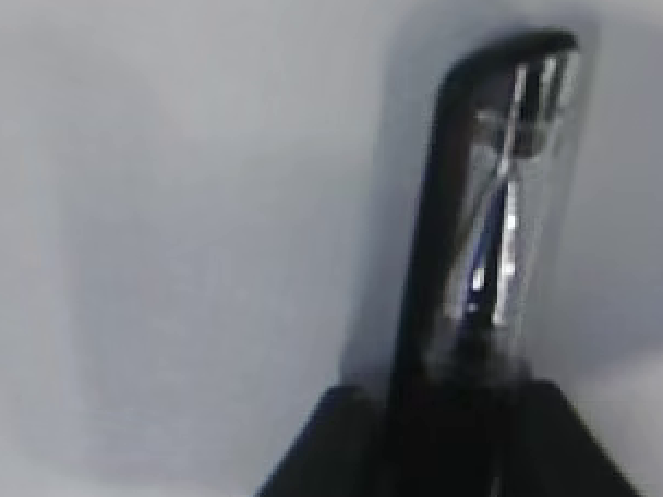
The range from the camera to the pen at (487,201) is 10.8 centimeters.
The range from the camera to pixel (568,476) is 9.3 centimeters.
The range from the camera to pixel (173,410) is 12.9 centimeters.
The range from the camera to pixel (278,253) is 12.0 centimeters.
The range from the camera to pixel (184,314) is 12.5 centimeters.
